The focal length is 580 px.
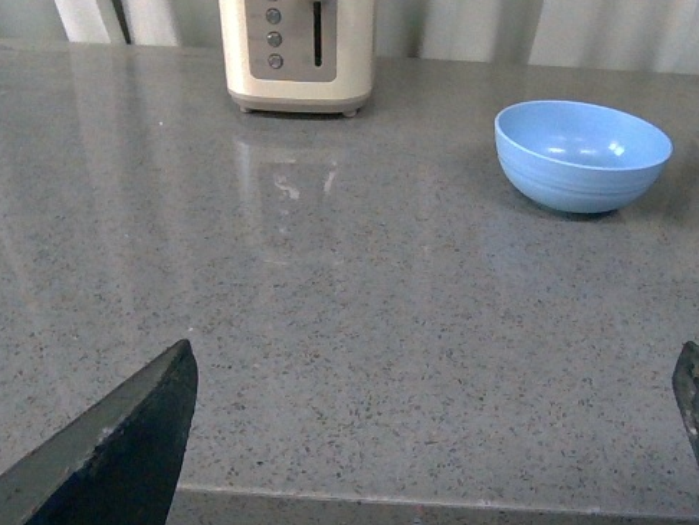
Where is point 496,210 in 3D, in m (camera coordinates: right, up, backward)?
(0.114, 0.040, -0.437)

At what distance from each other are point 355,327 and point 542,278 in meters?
0.13

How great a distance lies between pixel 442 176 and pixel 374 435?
279 mm

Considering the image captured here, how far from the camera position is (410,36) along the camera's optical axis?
0.80 meters

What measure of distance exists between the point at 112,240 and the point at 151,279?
0.199 feet

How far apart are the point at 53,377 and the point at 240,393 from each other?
95 millimetres

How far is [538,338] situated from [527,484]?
95 millimetres

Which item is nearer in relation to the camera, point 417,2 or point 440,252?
point 440,252

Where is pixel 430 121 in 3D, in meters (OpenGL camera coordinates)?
(0.086, 0.149, -0.599)

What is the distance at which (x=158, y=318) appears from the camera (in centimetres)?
33.2

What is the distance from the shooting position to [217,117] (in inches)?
23.75

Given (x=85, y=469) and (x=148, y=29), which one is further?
(x=148, y=29)

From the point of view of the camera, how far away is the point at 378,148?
1.755 ft

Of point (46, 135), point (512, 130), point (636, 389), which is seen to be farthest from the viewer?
point (46, 135)

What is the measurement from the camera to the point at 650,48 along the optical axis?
2.497 feet

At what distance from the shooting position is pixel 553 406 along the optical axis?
10.90 inches

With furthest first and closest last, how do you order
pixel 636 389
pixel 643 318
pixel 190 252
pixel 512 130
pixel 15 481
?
1. pixel 512 130
2. pixel 190 252
3. pixel 643 318
4. pixel 636 389
5. pixel 15 481

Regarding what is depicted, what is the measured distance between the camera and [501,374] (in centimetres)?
29.4

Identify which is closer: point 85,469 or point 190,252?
point 85,469

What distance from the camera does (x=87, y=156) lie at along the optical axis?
0.52 meters

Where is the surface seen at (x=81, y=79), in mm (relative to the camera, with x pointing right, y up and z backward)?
(-328, 224, -706)

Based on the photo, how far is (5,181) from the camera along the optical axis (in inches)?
18.70

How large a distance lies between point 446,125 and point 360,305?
31.1cm
